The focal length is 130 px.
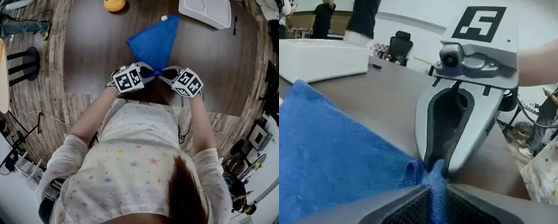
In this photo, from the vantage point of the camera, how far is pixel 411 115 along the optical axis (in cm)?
26.9

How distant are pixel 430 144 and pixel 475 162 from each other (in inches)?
4.31

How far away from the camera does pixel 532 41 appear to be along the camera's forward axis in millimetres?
1920

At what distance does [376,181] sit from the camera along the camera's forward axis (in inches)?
4.84

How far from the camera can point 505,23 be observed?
0.329 ft

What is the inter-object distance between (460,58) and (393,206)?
5.78 inches

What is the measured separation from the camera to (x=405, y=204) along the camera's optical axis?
71mm

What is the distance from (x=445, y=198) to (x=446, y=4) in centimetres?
307.5

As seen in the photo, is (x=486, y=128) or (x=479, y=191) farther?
(x=486, y=128)

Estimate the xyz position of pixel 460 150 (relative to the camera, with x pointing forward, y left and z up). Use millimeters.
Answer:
(107, -37, -34)

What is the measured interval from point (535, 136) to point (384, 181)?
105.02 inches

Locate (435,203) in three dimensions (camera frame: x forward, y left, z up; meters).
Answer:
(0.099, -0.013, -0.081)

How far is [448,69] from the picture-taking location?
0.489 feet

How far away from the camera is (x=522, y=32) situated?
1.936 metres

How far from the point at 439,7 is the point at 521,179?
3048mm

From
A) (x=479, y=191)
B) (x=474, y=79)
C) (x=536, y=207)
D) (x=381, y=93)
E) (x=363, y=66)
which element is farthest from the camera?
(x=363, y=66)

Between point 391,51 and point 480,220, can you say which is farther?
point 391,51

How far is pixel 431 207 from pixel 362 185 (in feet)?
0.225

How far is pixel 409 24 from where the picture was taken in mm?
2618

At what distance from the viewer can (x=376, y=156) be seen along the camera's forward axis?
143 mm

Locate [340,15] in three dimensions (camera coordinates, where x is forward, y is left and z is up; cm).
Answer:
(289.3, 213.7, 259.4)

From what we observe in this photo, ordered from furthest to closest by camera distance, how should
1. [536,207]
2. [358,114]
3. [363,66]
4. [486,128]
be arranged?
[363,66], [358,114], [486,128], [536,207]

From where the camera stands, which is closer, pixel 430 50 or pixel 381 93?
pixel 381 93
